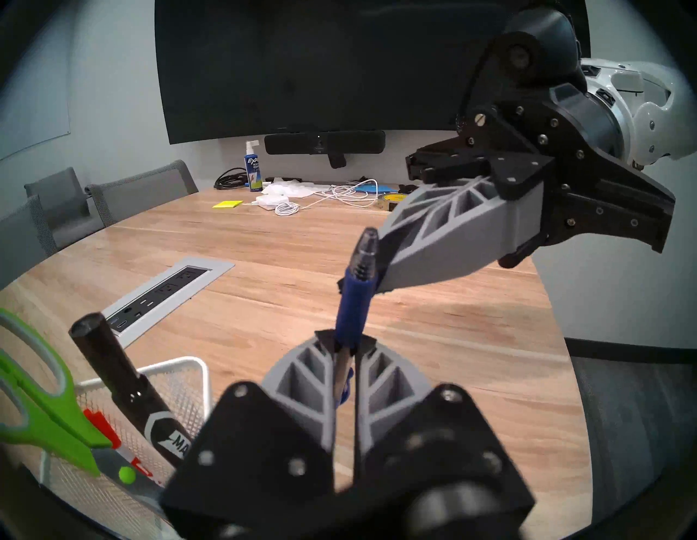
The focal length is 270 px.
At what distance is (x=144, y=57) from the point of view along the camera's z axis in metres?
1.088

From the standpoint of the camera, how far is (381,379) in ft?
0.280

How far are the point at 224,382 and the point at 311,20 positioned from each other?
1062mm

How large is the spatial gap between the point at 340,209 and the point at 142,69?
4.798 feet

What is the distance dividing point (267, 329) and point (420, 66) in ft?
2.864

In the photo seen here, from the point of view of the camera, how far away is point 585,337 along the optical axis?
3.608 feet

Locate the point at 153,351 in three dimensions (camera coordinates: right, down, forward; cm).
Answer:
(-22.9, 9.9, 28.3)

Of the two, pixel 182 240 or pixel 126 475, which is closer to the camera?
pixel 126 475

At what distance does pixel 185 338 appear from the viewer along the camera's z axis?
305mm

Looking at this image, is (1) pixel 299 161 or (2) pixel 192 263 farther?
(1) pixel 299 161

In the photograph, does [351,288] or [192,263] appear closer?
[351,288]

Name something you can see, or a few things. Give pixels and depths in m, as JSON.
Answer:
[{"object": "marker", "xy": [124, 381], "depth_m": 0.090}, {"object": "pen", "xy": [352, 313], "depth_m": 0.099}]

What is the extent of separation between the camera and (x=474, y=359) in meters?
0.270

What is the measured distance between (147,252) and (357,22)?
89.7 cm

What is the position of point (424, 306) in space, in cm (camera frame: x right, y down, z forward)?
(10.4, 5.1, 35.3)

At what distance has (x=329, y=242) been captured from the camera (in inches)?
21.64

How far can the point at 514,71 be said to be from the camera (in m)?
0.103

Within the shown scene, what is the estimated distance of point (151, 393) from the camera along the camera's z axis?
102mm
